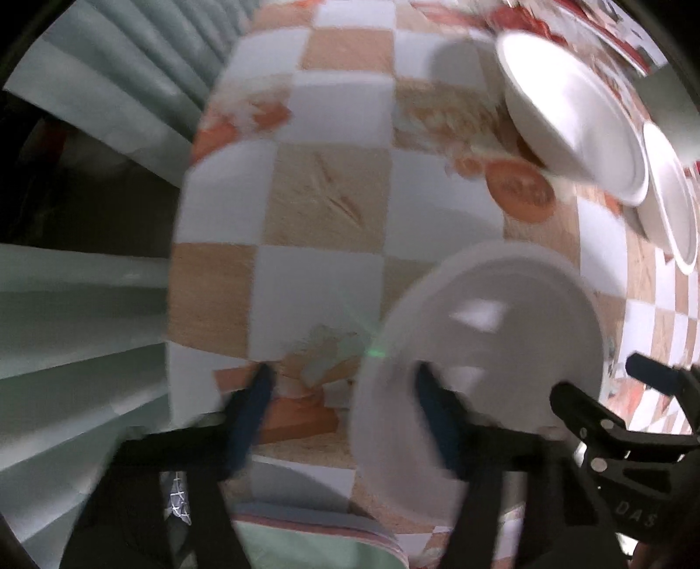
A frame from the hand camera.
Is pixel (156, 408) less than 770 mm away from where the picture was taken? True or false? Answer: True.
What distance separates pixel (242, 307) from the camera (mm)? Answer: 145 mm.
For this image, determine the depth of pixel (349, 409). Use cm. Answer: 14.3 cm.
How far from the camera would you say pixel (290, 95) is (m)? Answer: 0.141 m.
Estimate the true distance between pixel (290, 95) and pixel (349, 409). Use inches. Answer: 8.0 in.
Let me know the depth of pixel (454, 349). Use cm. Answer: 13.5 cm.
